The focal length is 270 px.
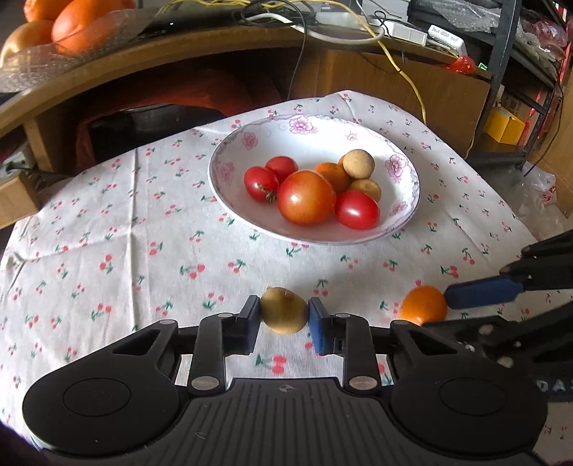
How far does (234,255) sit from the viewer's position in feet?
0.627

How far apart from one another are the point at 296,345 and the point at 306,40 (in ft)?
1.010

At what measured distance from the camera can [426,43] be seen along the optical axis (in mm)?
405

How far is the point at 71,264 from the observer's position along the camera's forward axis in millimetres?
173

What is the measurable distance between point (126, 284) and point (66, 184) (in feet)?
0.620

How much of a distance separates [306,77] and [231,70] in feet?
0.404

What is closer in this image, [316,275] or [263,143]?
[316,275]

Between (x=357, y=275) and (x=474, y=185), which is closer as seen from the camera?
(x=357, y=275)

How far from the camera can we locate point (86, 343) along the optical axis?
0.446 feet

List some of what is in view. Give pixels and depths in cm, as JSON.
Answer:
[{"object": "flowered white bowl", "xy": [229, 172], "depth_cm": 21.8}, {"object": "wooden desk", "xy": [214, 47], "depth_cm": 22.7}, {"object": "cherry-print cloth", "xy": [107, 233], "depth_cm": 19.7}, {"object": "tan-yellow fruit", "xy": [282, 312], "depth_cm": 13.5}]

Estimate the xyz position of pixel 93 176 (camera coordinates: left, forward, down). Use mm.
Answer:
(222, 247, -77)

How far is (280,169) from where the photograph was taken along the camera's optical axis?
0.212 m

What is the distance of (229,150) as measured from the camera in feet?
0.749

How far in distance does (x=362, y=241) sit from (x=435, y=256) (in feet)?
0.272

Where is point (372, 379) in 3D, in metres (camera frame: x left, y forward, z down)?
(-0.023, 0.061, 0.036)

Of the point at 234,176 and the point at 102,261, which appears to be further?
the point at 234,176

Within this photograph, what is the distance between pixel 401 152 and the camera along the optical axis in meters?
0.227

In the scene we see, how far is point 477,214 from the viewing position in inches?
8.93
